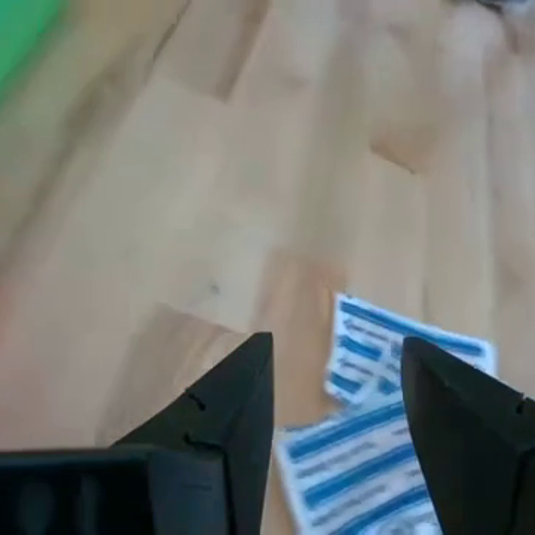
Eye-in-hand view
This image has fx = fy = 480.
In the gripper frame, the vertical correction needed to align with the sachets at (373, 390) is 0.067 metres down.
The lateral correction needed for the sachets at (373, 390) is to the right.
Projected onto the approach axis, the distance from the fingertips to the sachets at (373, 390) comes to 0.087 metres.
